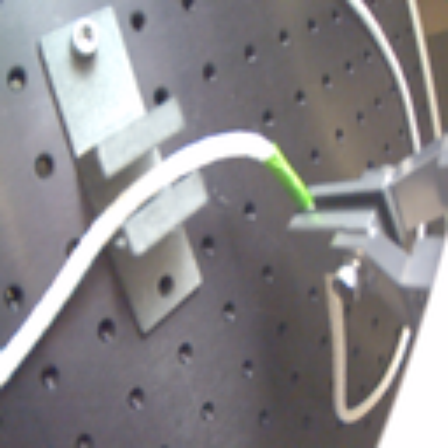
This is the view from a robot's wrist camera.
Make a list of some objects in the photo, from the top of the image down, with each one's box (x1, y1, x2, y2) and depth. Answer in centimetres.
1. metal bracket: [42, 7, 206, 332], 12.2 cm
2. metal screw: [74, 18, 98, 60], 11.6 cm

